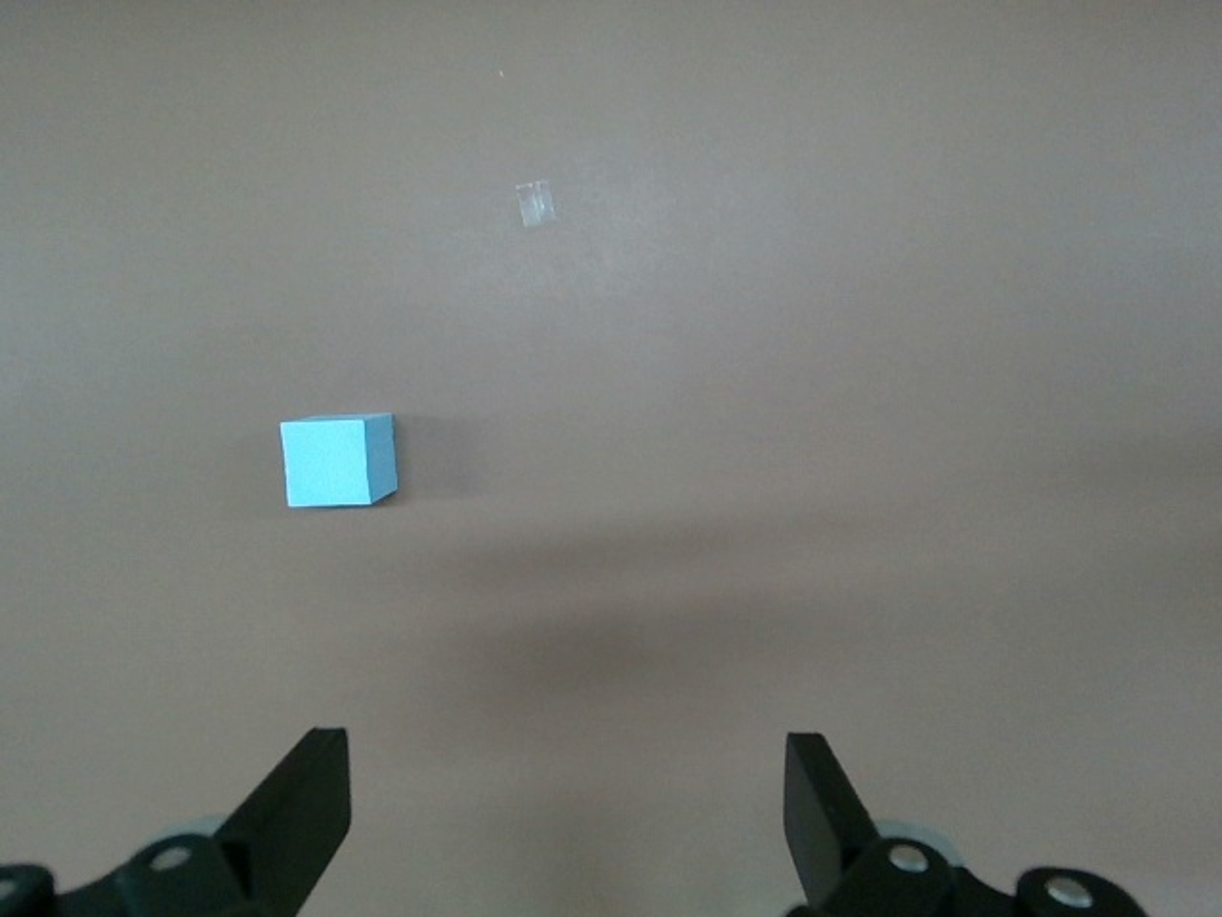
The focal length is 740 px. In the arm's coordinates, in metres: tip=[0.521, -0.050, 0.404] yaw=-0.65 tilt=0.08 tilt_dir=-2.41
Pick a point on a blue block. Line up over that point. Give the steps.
Blue block: at (340, 463)
Spot straight below the gripper: (611, 457)
Gap right in the picture ≈ -0.187 m
Gap up in the picture ≈ 0.008 m
Picture right, in the arm's axes = (cos(yaw), sin(yaw)) = (cos(-0.65), sin(-0.65)) = (0.796, -0.605)
Picture up, in the arm's axes = (-sin(yaw), cos(yaw)) = (0.605, 0.796)
Move = gap right · picture right + gap up · picture up = -0.187 · (0.796, -0.605) + 0.008 · (0.605, 0.796) = (-0.144, 0.120) m
Target = tip + move = (0.521, -0.050) + (-0.144, 0.120) = (0.377, 0.070) m
Length of the move = √((-0.144)² + 0.120²) = 0.187 m
Lined up before moving (within 0.02 m)? 0.187 ≥ 0.02, so no
